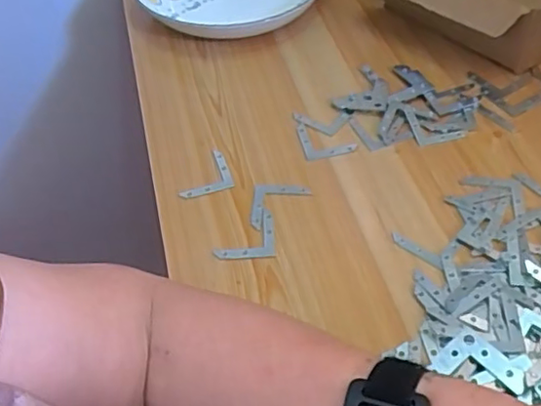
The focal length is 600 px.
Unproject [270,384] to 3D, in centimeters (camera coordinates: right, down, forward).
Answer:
(0.0, 8.4, 27.9)

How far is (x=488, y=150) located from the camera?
0.476 meters

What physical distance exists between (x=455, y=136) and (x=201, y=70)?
9.63 inches

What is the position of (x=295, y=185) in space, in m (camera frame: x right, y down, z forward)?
(0.019, -0.013, 0.453)

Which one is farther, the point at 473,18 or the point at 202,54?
the point at 202,54

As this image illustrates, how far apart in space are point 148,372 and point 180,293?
0.144 feet

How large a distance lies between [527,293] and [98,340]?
0.262 metres

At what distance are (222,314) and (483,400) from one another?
0.418ft

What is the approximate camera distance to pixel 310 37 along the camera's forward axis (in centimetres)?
59.2

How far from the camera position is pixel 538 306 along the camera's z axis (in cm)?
36.9

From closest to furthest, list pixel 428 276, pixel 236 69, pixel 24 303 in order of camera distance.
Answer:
1. pixel 24 303
2. pixel 428 276
3. pixel 236 69

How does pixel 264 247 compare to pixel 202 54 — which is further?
pixel 202 54

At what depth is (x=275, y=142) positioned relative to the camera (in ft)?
1.622

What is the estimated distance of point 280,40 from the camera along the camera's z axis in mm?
591

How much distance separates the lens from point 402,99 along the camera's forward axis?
0.519 m

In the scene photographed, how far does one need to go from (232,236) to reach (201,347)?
145mm

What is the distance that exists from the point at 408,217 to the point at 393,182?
36 millimetres

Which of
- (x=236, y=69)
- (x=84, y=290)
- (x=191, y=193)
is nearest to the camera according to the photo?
(x=84, y=290)

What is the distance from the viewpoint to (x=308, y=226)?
0.428 meters

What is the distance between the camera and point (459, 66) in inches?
21.80

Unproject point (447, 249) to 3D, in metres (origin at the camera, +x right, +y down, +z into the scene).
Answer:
(0.121, 0.032, 0.407)

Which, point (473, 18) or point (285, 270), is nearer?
point (285, 270)

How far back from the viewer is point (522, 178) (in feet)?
1.472
